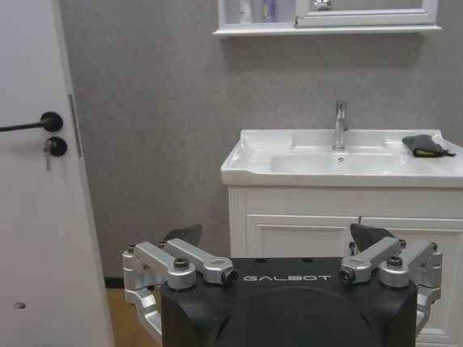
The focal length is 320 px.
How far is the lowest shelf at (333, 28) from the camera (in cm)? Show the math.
Actual span ~ 76.5 cm
Edges: (216, 31), (439, 26)
Span in pixels = sqrt((439 - 216)**2 + (31 - 26)**2) = 223 px
Distance from the camera = focal length * actual span / span in pixels = 320 * 76.5 / 223 = 109.8 cm
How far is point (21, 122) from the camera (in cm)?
80.4
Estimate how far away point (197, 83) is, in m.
1.302
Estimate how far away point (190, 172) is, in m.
1.407
